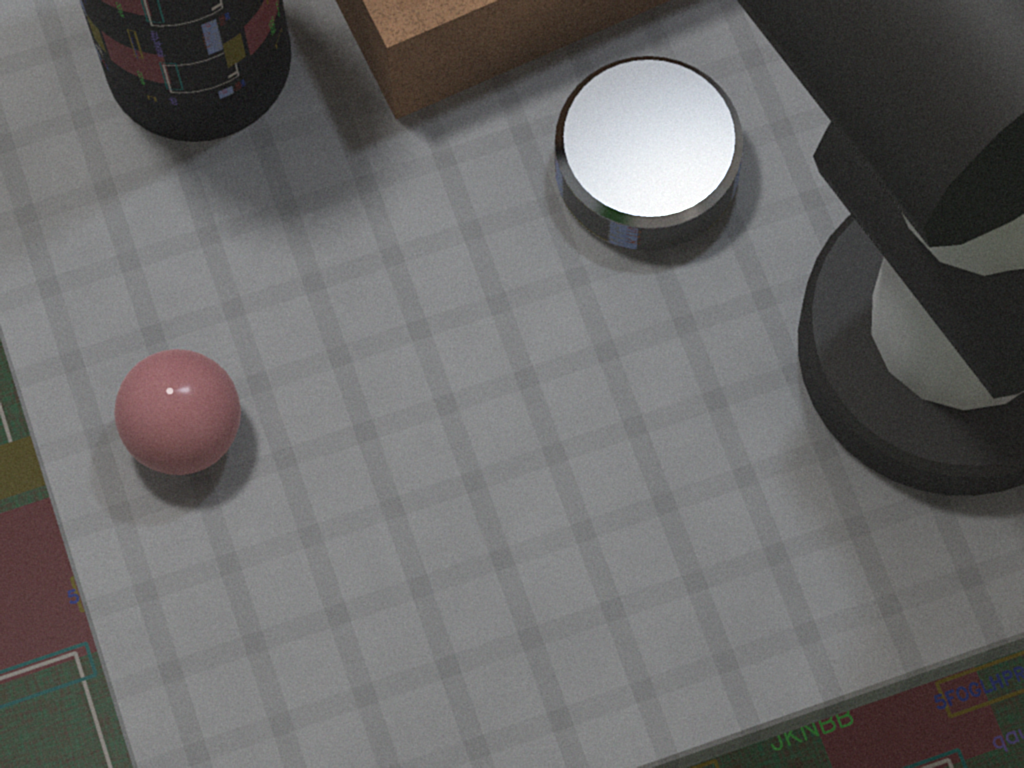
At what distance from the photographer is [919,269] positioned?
1.11m

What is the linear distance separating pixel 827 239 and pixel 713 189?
0.07 meters

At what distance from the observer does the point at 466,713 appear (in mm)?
1238

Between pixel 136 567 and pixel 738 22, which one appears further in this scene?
pixel 738 22

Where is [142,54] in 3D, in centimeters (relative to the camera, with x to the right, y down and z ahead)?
(-16.1, -14.4, 124.8)

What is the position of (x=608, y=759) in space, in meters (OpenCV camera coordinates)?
(0.041, 0.161, 1.230)

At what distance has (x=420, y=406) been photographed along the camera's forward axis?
128.5 cm

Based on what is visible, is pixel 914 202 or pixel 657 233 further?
pixel 657 233

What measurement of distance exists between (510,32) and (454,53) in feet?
0.09

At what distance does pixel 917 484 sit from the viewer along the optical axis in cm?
125.8

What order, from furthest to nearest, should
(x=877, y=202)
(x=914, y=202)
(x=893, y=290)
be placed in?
(x=893, y=290)
(x=877, y=202)
(x=914, y=202)

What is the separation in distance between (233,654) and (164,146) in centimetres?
24.6

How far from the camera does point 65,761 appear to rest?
6.864 ft

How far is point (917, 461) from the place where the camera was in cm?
123.8

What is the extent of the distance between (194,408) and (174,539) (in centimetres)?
6.9

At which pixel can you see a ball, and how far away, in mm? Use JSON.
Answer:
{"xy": [177, 412], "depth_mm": 1229}

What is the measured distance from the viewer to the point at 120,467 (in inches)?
50.29

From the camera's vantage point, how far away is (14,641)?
2.12 meters
